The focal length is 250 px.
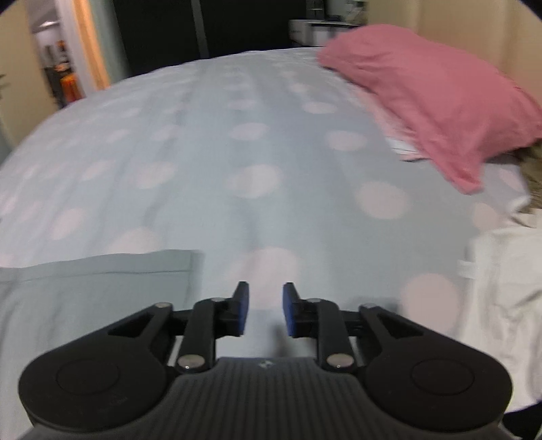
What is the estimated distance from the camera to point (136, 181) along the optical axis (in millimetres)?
364

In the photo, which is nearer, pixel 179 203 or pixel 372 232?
pixel 372 232

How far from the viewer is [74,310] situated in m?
0.22

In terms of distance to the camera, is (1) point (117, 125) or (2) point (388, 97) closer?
(2) point (388, 97)

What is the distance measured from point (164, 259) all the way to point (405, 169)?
0.36 m

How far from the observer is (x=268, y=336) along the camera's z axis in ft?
0.67

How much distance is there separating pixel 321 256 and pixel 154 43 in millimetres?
2061

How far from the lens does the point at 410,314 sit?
0.20m

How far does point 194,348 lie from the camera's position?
0.206 feet

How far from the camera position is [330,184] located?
0.32 meters

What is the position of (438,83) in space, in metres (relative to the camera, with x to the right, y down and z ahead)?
(0.331, -0.283, 0.337)

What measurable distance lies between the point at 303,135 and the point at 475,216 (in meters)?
0.31

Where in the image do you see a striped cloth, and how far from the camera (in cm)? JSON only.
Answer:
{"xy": [403, 149], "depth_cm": 37.4}

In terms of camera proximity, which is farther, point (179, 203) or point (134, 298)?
point (179, 203)

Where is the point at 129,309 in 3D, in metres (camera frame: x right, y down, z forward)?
(-0.142, 0.081, 0.224)

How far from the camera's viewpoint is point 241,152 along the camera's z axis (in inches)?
15.09

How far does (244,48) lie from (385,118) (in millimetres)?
1614

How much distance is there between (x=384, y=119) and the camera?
0.44 m
